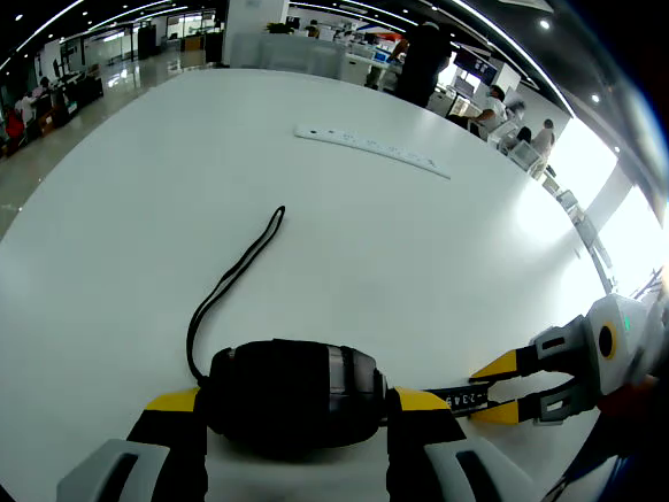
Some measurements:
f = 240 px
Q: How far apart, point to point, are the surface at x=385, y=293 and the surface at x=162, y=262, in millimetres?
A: ~200 mm
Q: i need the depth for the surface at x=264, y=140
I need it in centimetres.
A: The depth is 31.8 cm.
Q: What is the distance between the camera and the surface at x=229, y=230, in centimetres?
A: Roughly 21.0 cm from the viewpoint.
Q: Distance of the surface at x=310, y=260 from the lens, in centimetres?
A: 21.2 cm.
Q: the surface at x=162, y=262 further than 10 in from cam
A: Nope.
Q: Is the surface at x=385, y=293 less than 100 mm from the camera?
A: Nope.
